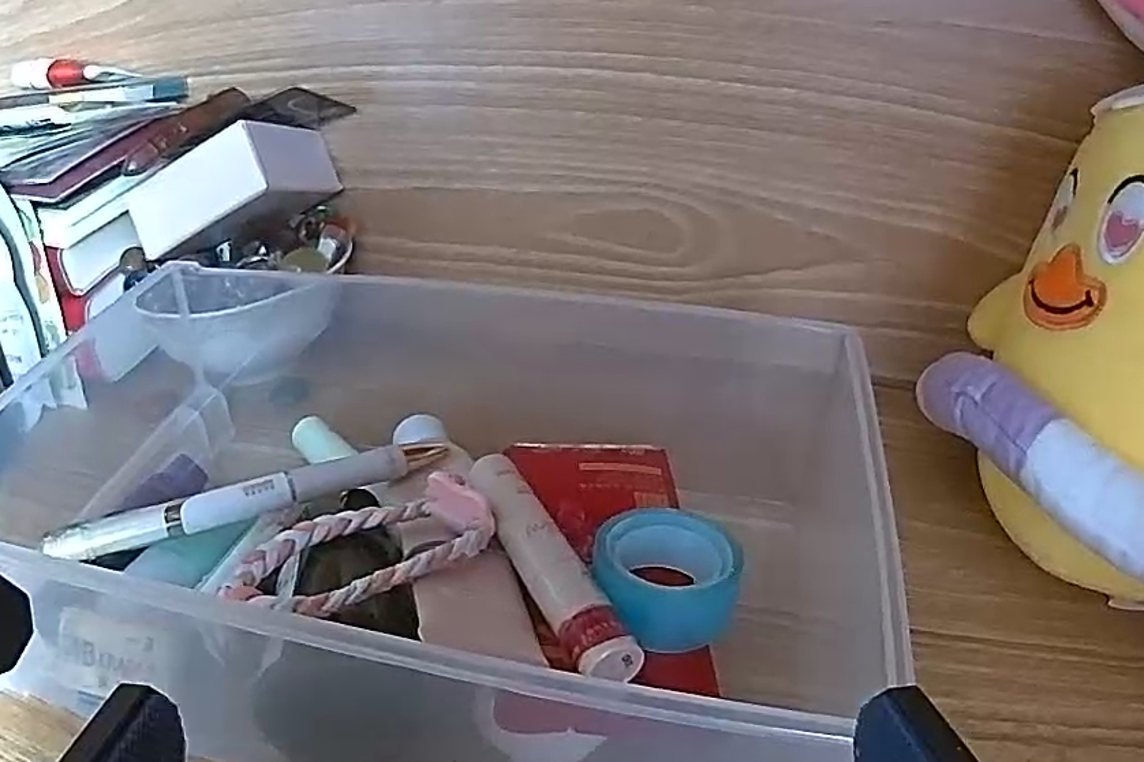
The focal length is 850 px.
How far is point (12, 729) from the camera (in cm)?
22.3
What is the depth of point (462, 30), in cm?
33.4
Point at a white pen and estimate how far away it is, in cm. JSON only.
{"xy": [223, 505], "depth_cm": 25.2}
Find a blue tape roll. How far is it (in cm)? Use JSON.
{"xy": [669, 617], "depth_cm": 20.2}
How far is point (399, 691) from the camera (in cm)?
16.3
